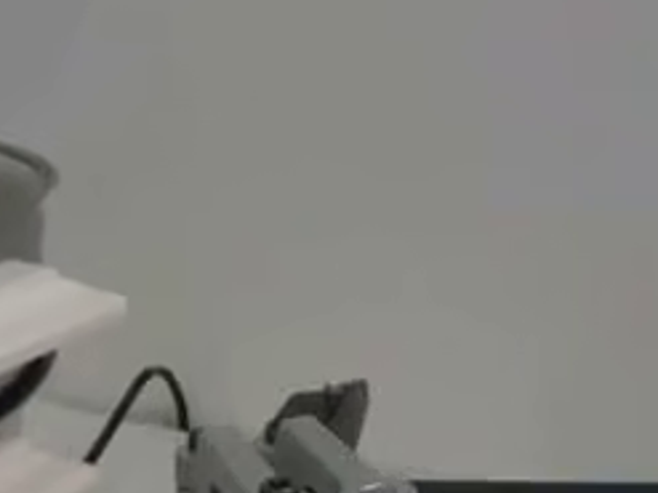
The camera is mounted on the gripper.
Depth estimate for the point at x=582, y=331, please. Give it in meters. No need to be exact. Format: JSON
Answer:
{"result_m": 0.54}
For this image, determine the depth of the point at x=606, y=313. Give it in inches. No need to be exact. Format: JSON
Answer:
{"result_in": 21}
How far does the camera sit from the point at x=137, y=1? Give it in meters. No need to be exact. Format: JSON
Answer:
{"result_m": 0.63}
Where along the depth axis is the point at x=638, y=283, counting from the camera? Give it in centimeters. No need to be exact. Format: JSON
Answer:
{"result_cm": 52}
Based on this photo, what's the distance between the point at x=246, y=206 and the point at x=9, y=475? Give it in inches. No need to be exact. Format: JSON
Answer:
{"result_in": 13}
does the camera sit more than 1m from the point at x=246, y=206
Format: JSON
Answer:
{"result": false}
